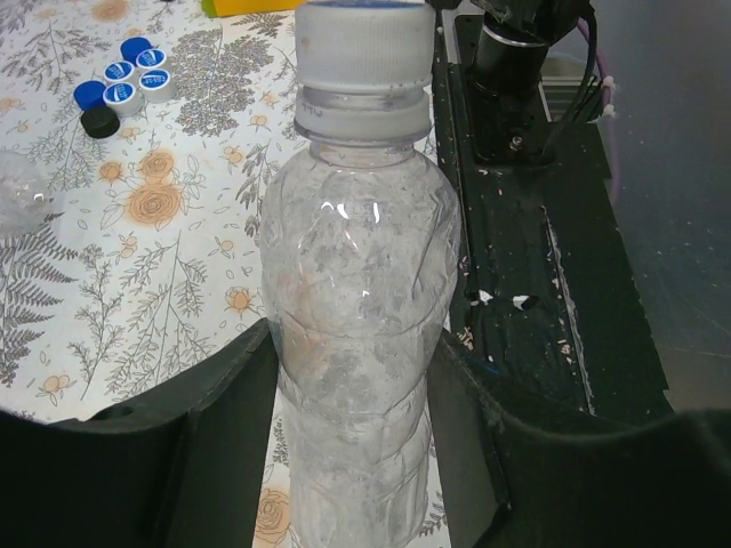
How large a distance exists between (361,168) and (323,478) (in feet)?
0.316

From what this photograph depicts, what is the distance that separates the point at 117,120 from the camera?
400mm

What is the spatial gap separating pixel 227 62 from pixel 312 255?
0.414 meters

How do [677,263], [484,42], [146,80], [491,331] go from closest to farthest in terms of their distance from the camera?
[491,331] < [677,263] < [484,42] < [146,80]

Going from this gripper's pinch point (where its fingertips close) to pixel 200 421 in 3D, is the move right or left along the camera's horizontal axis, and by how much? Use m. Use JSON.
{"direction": "left", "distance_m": 0.024}

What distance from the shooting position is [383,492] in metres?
0.141

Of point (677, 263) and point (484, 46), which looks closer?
point (677, 263)

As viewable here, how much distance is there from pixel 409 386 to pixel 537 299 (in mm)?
236

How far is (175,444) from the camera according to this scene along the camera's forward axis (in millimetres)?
61

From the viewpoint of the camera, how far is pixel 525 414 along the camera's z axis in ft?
0.244

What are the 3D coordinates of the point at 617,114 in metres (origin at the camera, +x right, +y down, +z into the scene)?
(0.244, -0.153, 0.414)

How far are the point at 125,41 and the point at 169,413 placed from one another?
1.619 feet

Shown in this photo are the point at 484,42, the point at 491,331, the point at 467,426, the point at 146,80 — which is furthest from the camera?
the point at 146,80

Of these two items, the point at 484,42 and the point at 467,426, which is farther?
the point at 484,42

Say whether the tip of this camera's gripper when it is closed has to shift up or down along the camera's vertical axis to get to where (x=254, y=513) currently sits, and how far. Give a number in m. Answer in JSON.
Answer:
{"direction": "down", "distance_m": 0.038}

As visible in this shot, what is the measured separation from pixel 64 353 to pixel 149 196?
5.41 inches

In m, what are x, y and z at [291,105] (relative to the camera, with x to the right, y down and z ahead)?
(-0.060, -0.161, 0.416)

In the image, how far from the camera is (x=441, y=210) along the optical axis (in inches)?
4.40

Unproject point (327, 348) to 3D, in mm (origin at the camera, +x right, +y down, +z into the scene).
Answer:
(-8, 18, 116)

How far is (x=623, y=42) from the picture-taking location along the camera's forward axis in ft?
1.519

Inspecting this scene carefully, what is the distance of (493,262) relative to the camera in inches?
13.56

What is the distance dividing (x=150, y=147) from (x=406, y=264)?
362mm

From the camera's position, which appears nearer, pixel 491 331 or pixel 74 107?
pixel 491 331

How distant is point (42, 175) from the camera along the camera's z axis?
0.379m

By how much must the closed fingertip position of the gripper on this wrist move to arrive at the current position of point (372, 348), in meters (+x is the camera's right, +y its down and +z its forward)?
(0.006, 0.000, -0.034)

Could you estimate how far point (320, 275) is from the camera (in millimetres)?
109

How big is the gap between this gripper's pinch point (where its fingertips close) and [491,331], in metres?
0.198
